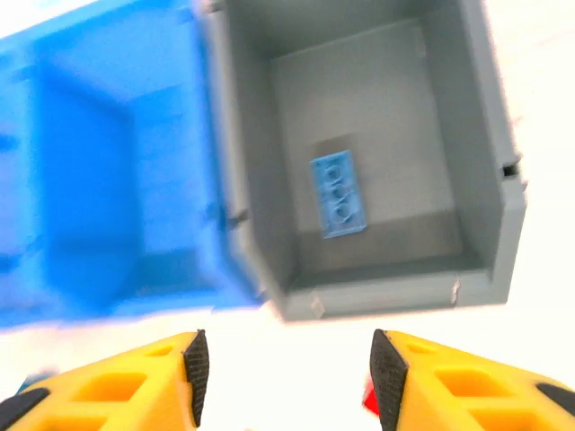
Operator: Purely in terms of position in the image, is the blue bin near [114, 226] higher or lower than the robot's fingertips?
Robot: Higher
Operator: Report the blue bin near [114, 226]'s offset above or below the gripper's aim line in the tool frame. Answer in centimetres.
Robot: Down by 8.2 centimetres
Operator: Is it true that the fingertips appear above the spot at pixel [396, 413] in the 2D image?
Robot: Yes
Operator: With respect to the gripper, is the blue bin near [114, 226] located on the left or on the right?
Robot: Left
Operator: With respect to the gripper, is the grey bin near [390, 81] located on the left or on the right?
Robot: Right
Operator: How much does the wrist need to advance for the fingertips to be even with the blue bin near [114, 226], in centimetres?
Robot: 22.5 centimetres
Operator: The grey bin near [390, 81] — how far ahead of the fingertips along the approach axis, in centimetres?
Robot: 25.5 centimetres
